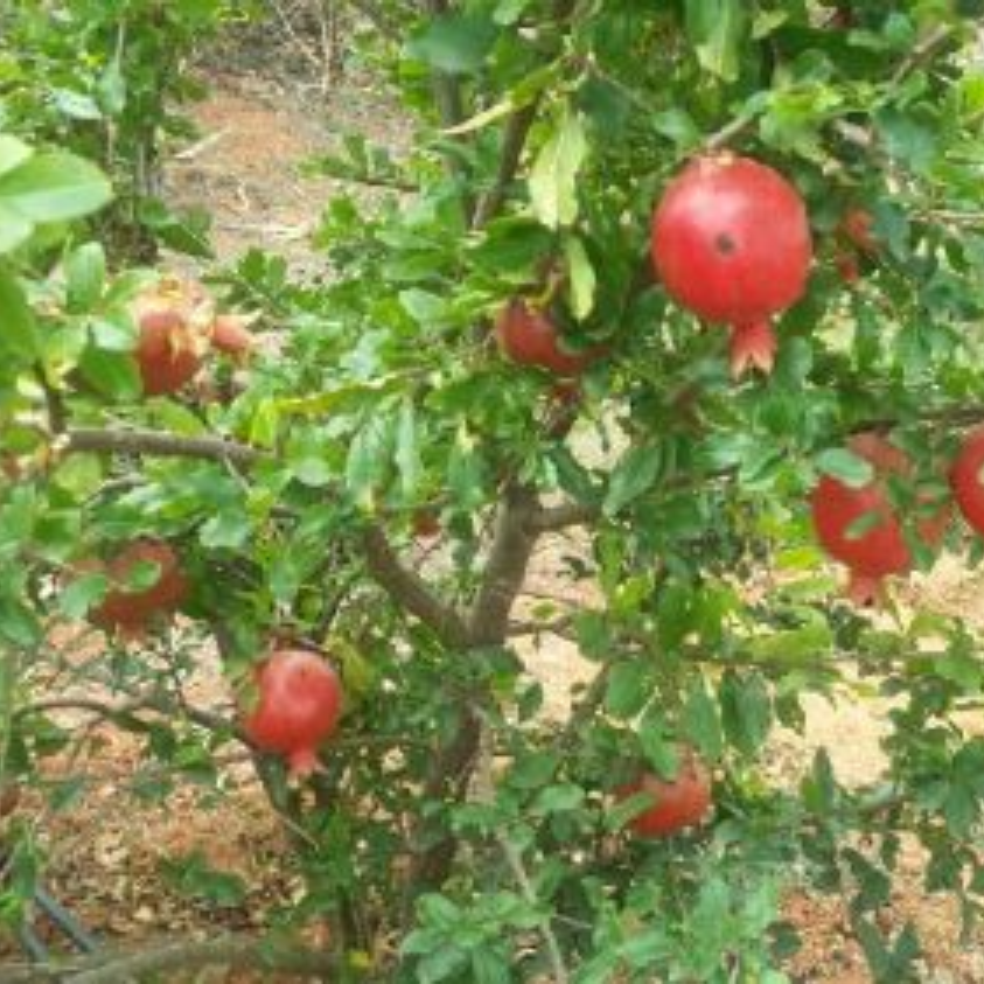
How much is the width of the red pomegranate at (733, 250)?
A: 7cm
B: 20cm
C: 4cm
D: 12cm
A
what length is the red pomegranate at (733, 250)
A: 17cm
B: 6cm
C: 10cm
C
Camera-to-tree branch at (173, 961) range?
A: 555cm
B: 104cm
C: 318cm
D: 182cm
D
